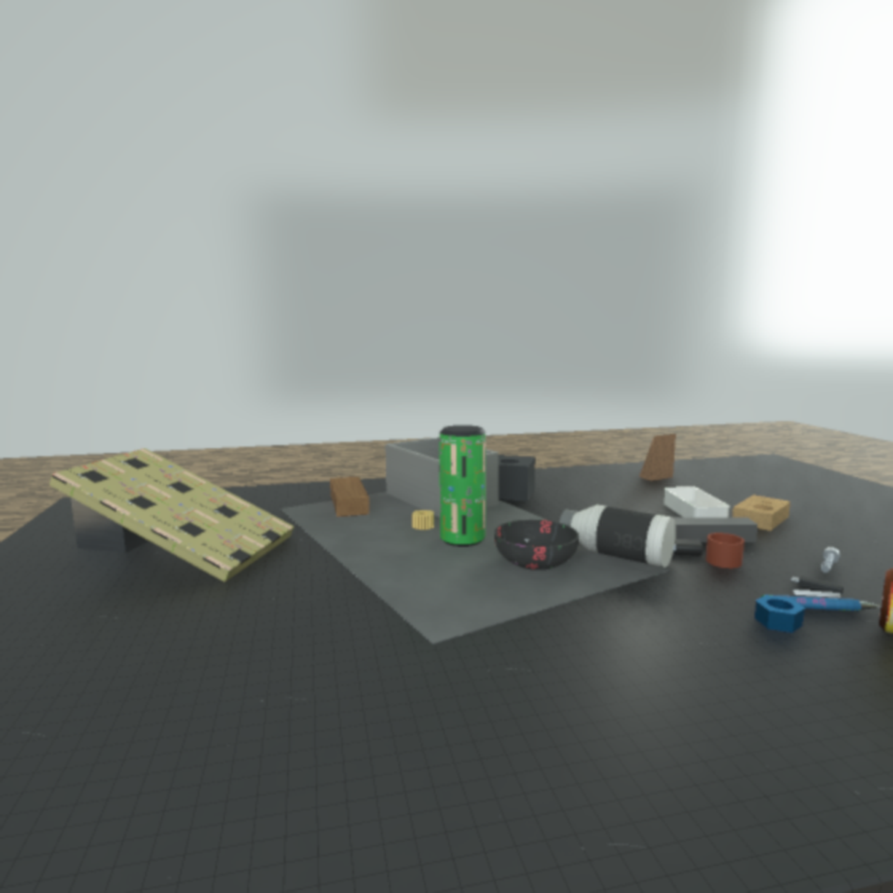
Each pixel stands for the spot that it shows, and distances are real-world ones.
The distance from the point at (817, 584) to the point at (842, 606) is 1.8 inches.
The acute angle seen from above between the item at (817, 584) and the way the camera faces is 49 degrees.
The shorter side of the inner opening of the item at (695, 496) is 1.7 inches.
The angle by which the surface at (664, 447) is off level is 90 degrees.
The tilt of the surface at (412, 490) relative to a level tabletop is 90 degrees.
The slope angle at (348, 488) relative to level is 0 degrees.
